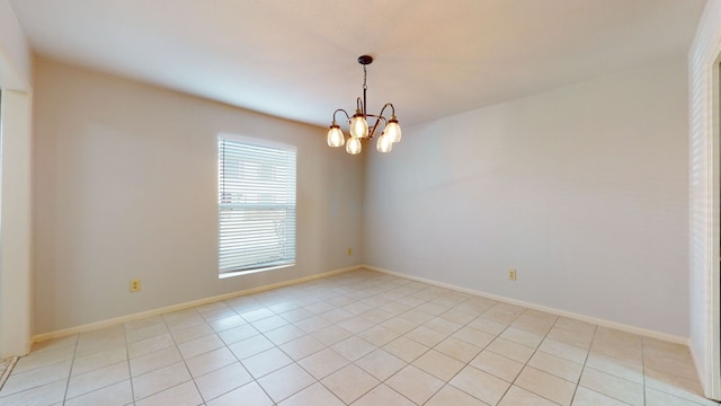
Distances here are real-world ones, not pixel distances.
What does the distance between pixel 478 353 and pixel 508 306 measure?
1252 millimetres

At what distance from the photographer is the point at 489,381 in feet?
6.09

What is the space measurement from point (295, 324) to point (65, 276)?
2005mm

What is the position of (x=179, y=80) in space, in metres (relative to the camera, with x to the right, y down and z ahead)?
(-1.73, -1.17, 2.75)

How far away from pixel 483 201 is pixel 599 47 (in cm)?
178

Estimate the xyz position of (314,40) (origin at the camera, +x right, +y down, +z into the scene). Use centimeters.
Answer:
(-33, -117, 207)

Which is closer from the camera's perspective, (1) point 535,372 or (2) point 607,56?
(1) point 535,372

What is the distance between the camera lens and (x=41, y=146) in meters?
2.37

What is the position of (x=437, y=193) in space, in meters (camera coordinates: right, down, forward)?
(1.06, -0.13, 3.96)

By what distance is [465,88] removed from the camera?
292cm

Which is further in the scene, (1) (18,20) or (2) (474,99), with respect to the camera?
(2) (474,99)

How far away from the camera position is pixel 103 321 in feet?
8.58

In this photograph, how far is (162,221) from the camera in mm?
2957

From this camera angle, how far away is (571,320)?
2795mm

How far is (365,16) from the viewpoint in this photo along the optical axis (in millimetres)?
1796

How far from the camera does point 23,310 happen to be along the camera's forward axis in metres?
2.07

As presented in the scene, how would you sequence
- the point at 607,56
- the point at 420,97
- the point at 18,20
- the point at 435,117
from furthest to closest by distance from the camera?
the point at 435,117 → the point at 420,97 → the point at 607,56 → the point at 18,20

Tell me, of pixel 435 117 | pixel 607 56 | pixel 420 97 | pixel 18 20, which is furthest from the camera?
pixel 435 117

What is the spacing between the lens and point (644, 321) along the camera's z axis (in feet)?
8.14

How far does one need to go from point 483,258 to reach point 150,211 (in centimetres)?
372

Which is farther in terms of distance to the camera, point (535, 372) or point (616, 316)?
point (616, 316)

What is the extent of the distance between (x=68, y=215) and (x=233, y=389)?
84.9 inches

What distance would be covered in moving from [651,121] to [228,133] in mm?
4179
